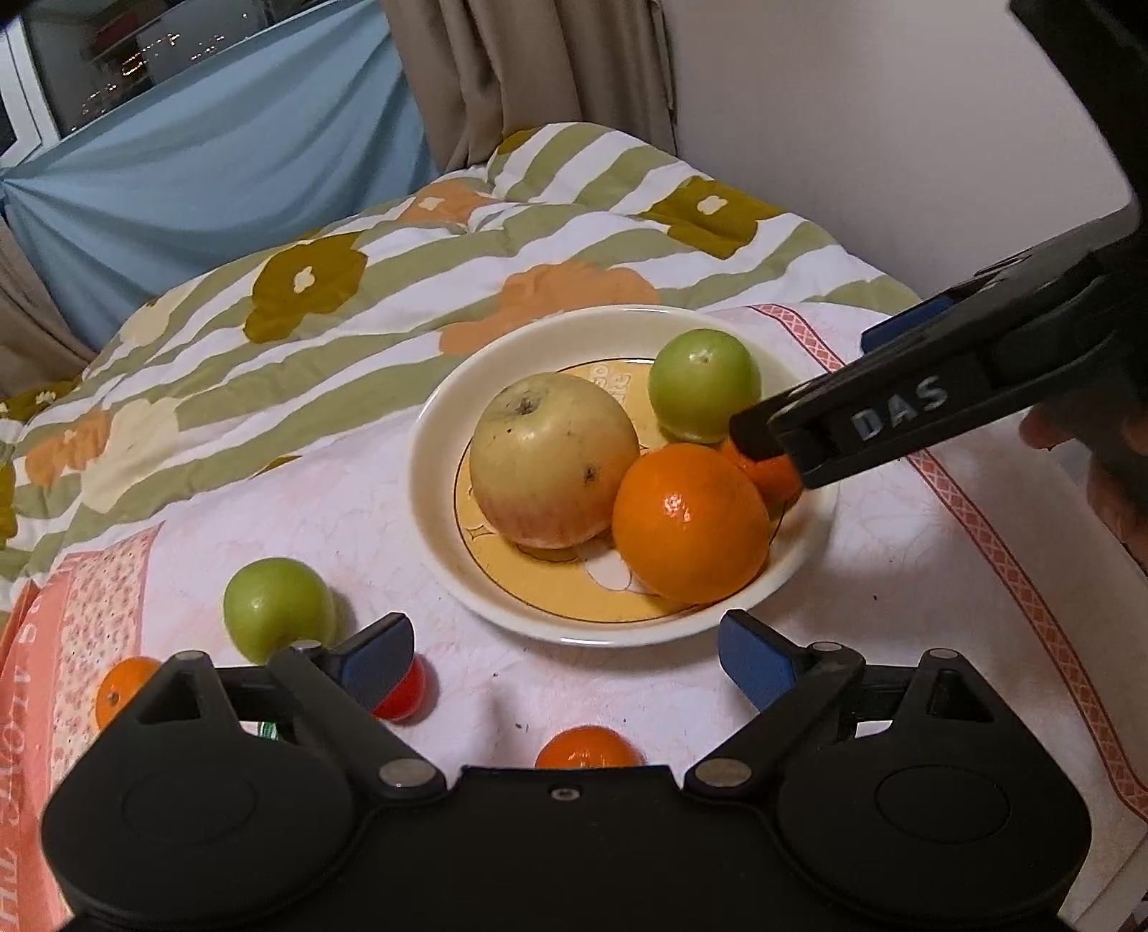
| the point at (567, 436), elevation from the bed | 6.3 centimeters |
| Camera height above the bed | 20.8 centimeters |
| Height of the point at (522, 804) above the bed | 14.1 centimeters |
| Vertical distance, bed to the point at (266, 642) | 3.6 centimeters |
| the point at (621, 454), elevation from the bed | 5.0 centimeters |
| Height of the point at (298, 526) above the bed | 0.0 centimeters |
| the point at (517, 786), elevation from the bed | 13.9 centimeters |
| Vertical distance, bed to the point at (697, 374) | 4.9 centimeters |
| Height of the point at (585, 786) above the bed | 13.7 centimeters |
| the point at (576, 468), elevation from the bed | 5.6 centimeters |
